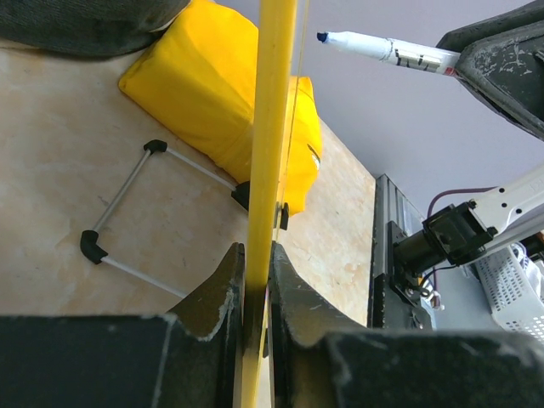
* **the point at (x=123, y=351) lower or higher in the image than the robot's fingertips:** Lower.
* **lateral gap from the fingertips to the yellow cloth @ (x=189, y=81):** Left: 6.7 centimeters.
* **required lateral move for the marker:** Right.
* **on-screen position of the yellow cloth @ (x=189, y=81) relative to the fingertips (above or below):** Above.
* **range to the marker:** 15.1 centimeters.
